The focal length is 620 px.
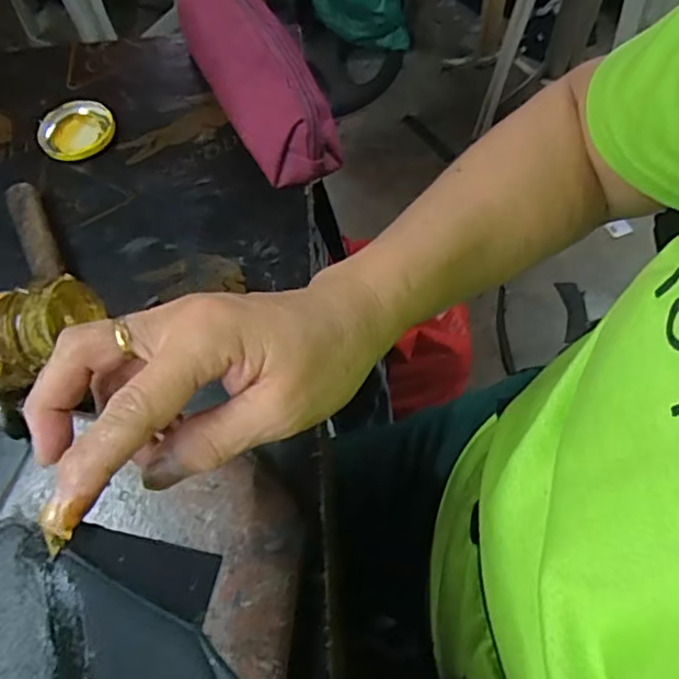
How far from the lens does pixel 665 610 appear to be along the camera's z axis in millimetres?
229

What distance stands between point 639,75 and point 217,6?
0.342 metres

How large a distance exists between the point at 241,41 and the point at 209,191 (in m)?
0.118

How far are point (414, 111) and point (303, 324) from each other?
1.376 metres

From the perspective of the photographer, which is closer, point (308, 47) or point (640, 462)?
point (640, 462)

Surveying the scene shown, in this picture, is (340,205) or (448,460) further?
(340,205)

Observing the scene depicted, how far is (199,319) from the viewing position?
0.771 feet

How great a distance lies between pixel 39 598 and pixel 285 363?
0.111 meters

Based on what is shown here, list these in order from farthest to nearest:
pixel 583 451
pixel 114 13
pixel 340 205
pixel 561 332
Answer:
pixel 114 13, pixel 340 205, pixel 561 332, pixel 583 451

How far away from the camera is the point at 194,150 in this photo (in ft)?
1.588

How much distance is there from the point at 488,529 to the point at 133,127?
41.3 cm

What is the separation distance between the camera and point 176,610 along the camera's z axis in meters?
0.211

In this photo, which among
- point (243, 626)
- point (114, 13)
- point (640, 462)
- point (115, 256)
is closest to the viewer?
point (640, 462)

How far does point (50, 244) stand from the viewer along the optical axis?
1.409 feet

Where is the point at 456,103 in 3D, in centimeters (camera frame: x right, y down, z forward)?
(28.8, -58.3, 149.0)

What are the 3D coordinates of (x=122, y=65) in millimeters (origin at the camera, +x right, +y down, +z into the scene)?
(-196, -248, 546)

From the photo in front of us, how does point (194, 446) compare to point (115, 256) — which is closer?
point (194, 446)

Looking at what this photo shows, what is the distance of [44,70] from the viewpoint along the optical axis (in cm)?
54.6

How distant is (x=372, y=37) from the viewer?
4.895ft

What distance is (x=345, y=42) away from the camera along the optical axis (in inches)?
60.86

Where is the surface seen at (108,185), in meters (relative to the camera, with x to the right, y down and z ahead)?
(-0.179, -0.120, 0.477)

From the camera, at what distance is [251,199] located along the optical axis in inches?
18.01

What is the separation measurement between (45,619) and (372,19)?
1501 millimetres
